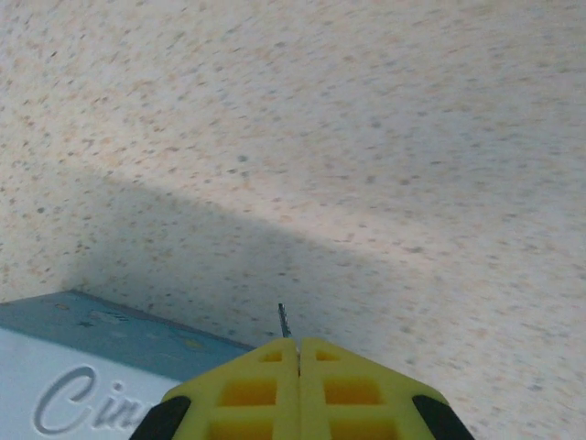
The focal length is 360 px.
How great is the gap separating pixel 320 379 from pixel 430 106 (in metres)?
0.185

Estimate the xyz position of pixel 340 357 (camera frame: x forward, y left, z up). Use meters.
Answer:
(0.079, -0.010, -0.029)

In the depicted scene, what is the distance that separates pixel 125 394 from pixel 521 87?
0.254 m

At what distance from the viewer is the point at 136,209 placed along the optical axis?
191 millimetres

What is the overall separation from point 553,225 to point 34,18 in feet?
1.037

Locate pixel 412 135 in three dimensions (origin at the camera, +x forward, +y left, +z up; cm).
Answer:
(20.6, -6.8, 5.1)

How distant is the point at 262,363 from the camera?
0.076 meters

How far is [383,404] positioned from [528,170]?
20.2 centimetres

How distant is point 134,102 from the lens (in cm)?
19.6

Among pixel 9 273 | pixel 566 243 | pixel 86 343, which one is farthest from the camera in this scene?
pixel 566 243

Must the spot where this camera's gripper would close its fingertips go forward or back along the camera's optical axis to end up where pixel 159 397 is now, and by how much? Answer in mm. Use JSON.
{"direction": "forward", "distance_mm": 19}

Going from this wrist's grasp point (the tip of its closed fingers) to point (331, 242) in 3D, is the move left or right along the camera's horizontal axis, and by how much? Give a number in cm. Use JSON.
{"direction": "right", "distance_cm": 1.9}

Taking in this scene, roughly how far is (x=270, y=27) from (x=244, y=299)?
0.155 metres

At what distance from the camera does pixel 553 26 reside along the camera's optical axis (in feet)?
0.715

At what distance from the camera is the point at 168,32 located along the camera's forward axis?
0.200 meters

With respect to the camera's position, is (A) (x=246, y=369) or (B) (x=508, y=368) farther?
(B) (x=508, y=368)

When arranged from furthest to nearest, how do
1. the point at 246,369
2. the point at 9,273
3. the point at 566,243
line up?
the point at 566,243
the point at 9,273
the point at 246,369

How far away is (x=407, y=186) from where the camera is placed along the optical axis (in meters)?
0.203

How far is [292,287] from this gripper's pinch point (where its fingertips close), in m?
0.101

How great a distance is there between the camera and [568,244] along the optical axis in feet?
0.681

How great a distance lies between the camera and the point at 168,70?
0.651 feet

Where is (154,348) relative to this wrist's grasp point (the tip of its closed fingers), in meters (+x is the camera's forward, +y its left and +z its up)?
(0.042, 0.055, -0.013)

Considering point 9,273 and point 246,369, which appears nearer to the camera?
point 246,369

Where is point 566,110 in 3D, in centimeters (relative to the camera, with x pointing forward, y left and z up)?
(21.4, -16.4, 6.8)

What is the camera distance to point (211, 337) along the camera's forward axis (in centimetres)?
18.4

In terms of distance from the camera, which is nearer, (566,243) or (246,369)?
(246,369)

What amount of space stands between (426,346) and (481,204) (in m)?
0.087
